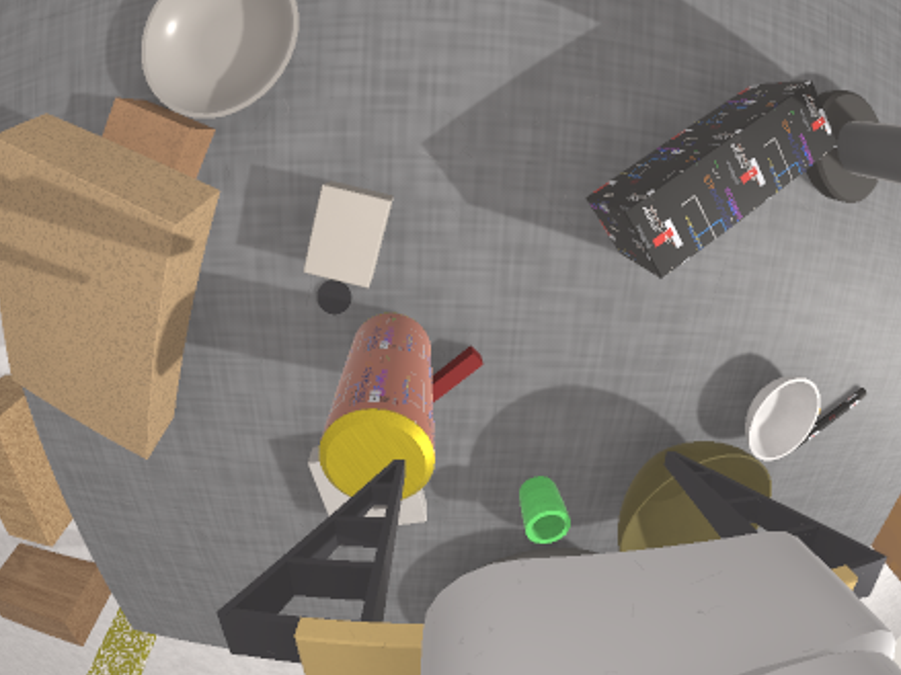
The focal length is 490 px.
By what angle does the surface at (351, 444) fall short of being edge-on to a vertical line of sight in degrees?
90
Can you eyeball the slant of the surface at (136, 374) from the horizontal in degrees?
15
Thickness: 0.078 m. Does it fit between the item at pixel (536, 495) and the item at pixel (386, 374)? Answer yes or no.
Yes.
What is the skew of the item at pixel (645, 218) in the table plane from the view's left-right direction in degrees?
37
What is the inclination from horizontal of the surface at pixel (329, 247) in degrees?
0
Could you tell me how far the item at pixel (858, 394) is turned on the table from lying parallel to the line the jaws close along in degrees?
31
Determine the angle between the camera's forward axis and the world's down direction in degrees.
22
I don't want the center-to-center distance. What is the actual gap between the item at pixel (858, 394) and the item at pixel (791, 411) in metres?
0.025
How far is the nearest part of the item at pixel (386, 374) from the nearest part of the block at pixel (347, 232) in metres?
0.026
